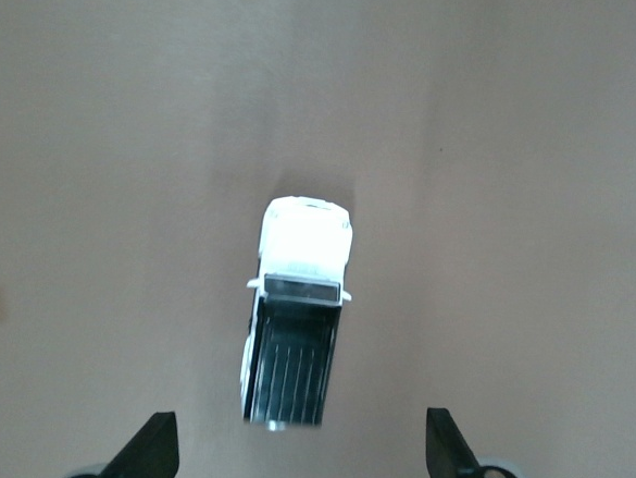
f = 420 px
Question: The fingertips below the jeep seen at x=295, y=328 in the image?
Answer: yes

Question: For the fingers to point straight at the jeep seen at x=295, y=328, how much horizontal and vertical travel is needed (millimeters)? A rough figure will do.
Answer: 9 mm to the left; 21 mm up

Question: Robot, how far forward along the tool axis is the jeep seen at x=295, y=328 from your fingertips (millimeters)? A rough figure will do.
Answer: 62 mm

